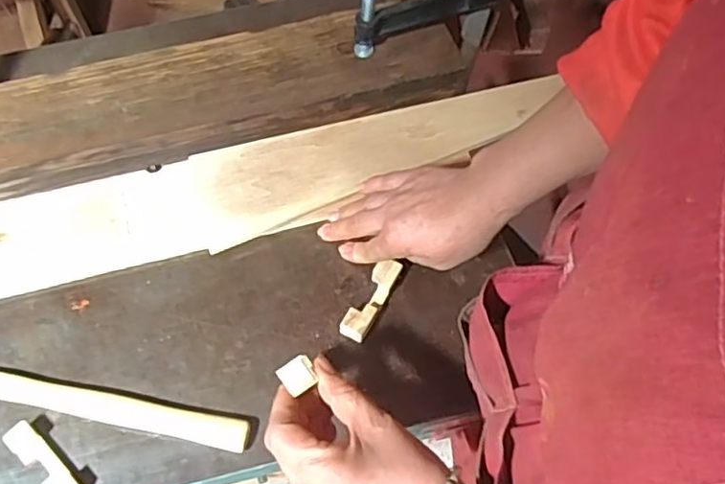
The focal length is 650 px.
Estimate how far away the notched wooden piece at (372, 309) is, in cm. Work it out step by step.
Endpoints: (396, 260), (348, 339)
Physical size ≈ 8.3 cm
Size in pixels = √((396 - 348)² + (339 - 260)²) = 92 px
Depth = focal length × physical size / size in pixels = 650 × 8.3 / 92 = 58.6 cm
